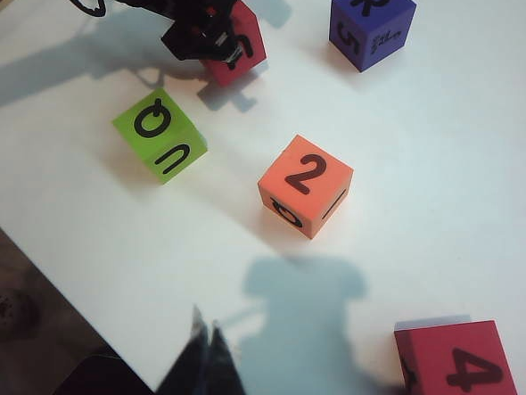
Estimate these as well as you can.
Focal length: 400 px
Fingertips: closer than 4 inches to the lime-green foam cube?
no

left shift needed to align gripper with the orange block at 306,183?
no

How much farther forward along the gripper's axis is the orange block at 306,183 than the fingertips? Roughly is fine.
7 inches ahead.

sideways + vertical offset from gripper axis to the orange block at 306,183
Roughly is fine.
You'd move 2 inches to the right and 3 inches down.

